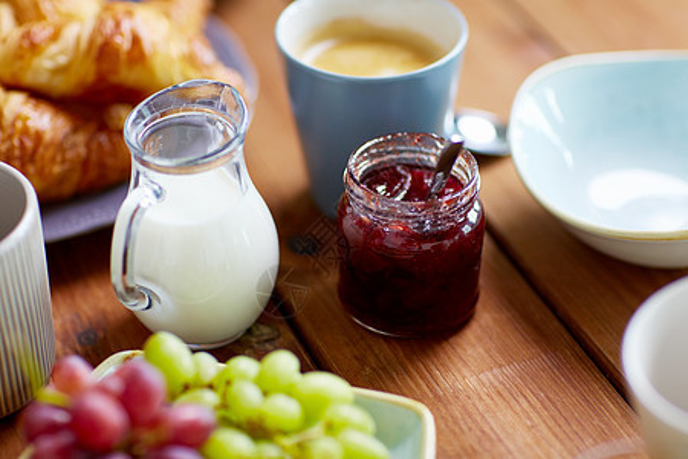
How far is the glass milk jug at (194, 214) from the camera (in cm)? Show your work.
Edges: (196, 79), (196, 350)
Physical size ≈ 12.0 cm
Size in pixels = 350 - 79 = 271 px
Focal length ≈ 1440 px
Depth = focal length * physical size / size in pixels = 1440 * 12.0 / 271 = 63.8 cm
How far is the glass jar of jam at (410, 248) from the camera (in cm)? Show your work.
Edges: (410, 132), (410, 337)
Physical size ≈ 9.3 cm
Size in pixels = 337 - 132 = 205 px
Depth = focal length * physical size / size in pixels = 1440 * 9.3 / 205 = 65.3 cm
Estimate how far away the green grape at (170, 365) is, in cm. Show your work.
Edges: (149, 336), (184, 390)
Physical size ≈ 2.5 cm
Size in pixels = sqrt((184 - 149)^2 + (390 - 336)^2) = 64 px
Depth = focal length * physical size / size in pixels = 1440 * 2.5 / 64 = 56.2 cm
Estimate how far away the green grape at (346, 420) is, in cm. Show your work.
Edges: (322, 419), (374, 421)
Physical size ≈ 2.0 cm
Size in pixels = sqrt((374 - 322)^2 + (421 - 419)^2) = 52 px
Depth = focal length * physical size / size in pixels = 1440 * 2.0 / 52 = 55.4 cm
